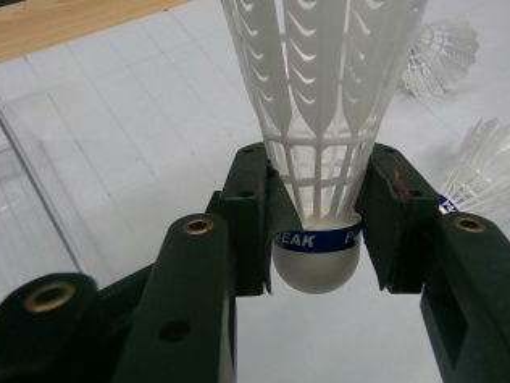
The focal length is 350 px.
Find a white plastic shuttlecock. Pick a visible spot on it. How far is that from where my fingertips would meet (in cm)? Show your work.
Where the fingertips would meet: pixel (313, 178), depth ≈ 10.8 cm
White plastic shuttlecock: pixel (499, 173), depth ≈ 21.1 cm
Forward = object depth - fingertip depth = 21.1 - 10.8 = 10.3 cm
Right of the fingertips ≈ 11.8 cm
Down from the fingertips ≈ -0.8 cm
Distance = √(forward² + right² + down²) = √(10.3² + 11.8² + (-0.8)²) = 15.7 cm
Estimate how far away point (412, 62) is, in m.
0.305
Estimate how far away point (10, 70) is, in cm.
26.2
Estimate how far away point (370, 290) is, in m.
0.211
